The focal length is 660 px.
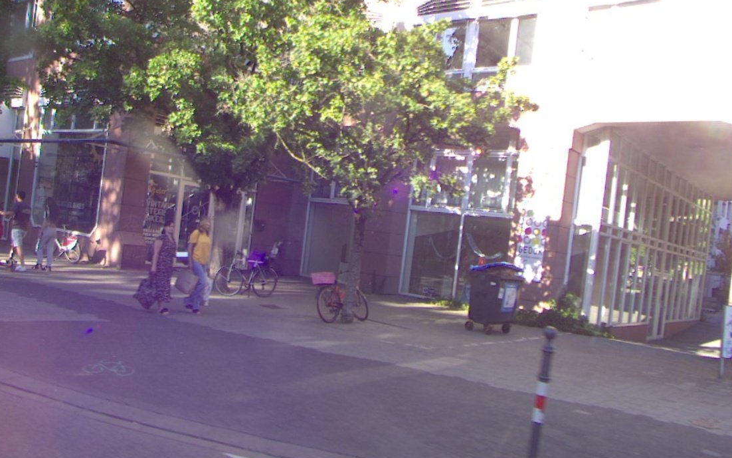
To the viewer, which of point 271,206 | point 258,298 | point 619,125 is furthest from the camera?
point 271,206

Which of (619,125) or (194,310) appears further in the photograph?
(619,125)

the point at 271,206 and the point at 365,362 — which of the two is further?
the point at 271,206

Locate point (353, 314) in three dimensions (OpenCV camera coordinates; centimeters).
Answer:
(-27, 165, 1320)

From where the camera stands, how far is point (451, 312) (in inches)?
693

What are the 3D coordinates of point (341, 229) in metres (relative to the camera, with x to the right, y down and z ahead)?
(-0.94, 0.01, 24.46)

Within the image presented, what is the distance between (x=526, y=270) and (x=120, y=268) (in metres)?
10.5

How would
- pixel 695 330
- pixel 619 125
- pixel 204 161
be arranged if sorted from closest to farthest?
pixel 204 161 → pixel 619 125 → pixel 695 330

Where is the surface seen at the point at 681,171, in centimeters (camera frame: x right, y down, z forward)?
(1029, -180, 2261)

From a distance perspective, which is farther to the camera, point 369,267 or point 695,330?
point 695,330

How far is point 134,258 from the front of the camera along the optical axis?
665 inches

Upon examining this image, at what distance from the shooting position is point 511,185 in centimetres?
1872

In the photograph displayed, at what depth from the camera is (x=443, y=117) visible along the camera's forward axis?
12524mm

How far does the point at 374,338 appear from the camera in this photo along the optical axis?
1174cm

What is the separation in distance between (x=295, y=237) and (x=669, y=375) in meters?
13.5

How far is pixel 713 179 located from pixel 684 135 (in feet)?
24.5

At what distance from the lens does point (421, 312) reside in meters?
16.9

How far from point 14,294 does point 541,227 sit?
12.3 meters

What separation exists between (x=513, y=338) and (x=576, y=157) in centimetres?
552

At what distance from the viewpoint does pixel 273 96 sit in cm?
1083

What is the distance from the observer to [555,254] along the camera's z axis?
55.3 ft

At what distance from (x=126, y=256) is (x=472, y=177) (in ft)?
32.7

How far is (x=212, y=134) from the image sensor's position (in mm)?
12528
